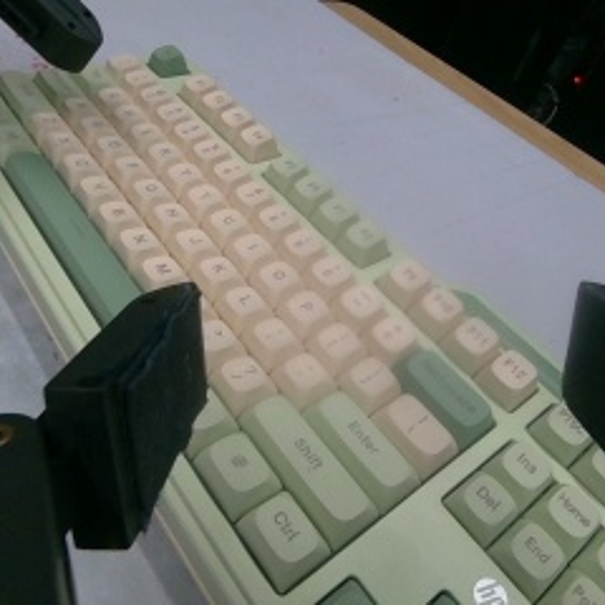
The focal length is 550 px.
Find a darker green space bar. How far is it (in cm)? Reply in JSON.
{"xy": [104, 283], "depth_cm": 19.8}
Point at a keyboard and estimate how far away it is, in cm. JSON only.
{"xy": [391, 477], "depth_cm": 16.7}
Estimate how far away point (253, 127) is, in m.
0.280
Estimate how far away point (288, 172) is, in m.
0.261
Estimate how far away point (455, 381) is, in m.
0.194
